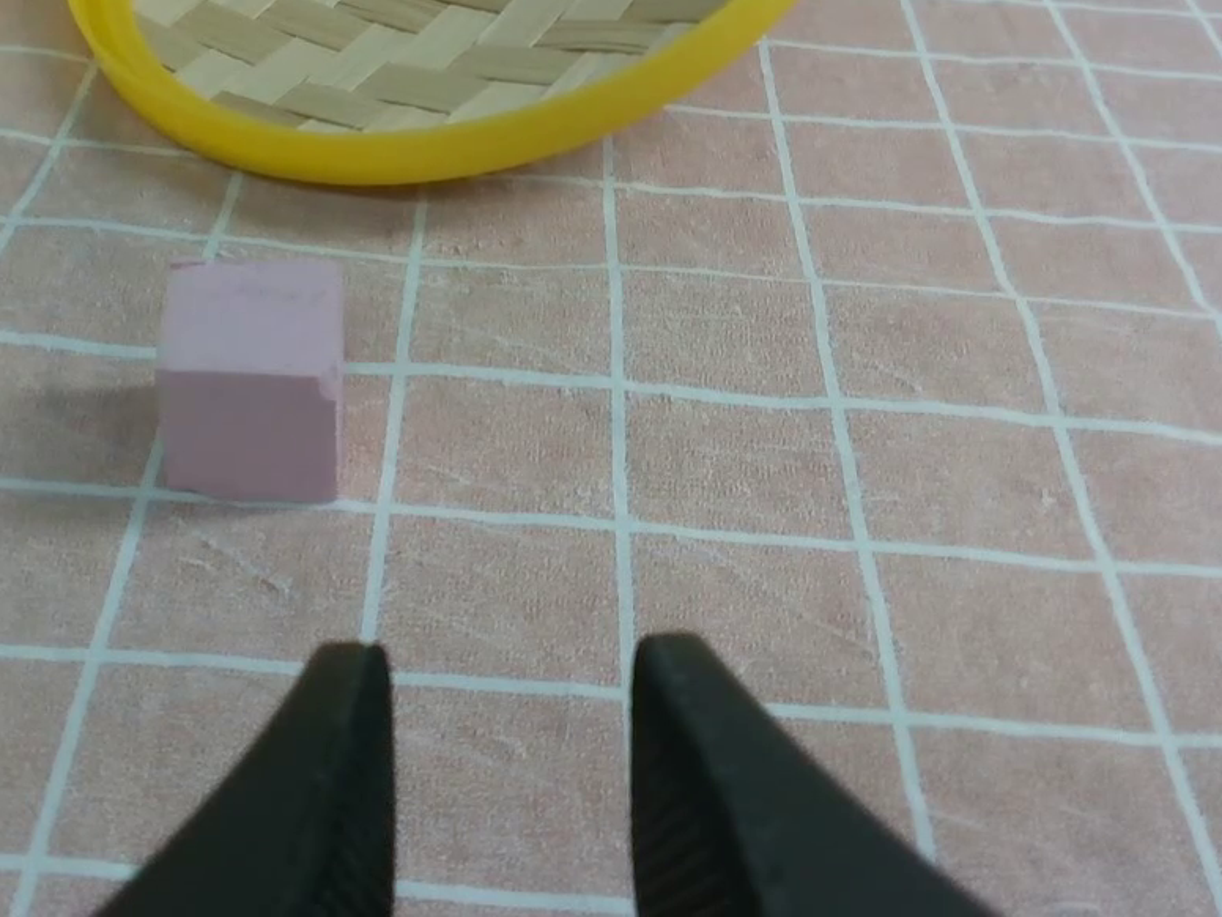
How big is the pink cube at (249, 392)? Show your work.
Physical size ≈ 4.8 cm
Edges: (249, 262), (249, 500)
Size in pixels = 500 - 262 = 238 px
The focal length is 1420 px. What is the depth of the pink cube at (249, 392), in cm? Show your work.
Depth = focal length × physical size / size in pixels = 1420 × 4.8 / 238 = 28.6 cm
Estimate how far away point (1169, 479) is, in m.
0.308
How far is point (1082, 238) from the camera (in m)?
0.371
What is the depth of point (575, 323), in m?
0.334
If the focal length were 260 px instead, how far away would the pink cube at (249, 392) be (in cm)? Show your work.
Depth = focal length × physical size / size in pixels = 260 × 4.8 / 238 = 5.2 cm
